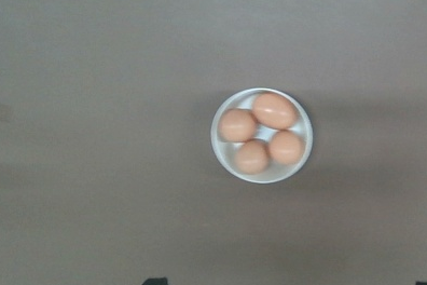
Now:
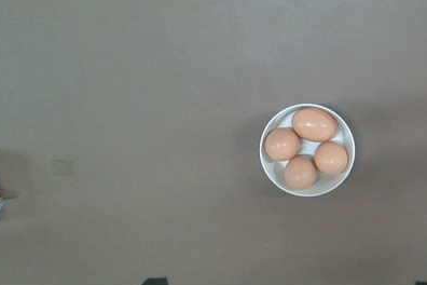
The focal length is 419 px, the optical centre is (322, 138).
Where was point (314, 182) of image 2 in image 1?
[264, 169]
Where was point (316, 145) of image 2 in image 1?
[273, 132]
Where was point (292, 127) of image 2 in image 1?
[251, 110]
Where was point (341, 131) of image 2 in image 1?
[300, 121]
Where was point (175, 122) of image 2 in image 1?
[129, 84]
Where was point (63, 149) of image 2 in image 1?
[2, 93]
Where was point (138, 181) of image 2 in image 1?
[81, 140]
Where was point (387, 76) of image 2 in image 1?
[355, 74]
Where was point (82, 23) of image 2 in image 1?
out of view
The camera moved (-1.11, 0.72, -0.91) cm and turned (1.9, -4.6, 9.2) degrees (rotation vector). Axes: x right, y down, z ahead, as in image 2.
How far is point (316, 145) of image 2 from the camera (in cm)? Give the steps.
Match in image 1: (273, 132)
Lens distortion: small
Corrected for the turn = (273, 132) rotated by (-1.9, 4.6, -9.2) degrees = (307, 151)
Parallax in x = 307 - 316 = -9 px, too small to triangulate
Depth by eye ≈ 55.1 cm
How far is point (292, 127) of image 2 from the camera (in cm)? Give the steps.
Match in image 1: (251, 110)
Lens distortion: small
Corrected for the turn = (251, 110) rotated by (-1.9, 4.6, -9.2) degrees = (283, 133)
Parallax in x = 283 - 292 = -9 px, too small to triangulate
Depth by eye ≈ 53.7 cm
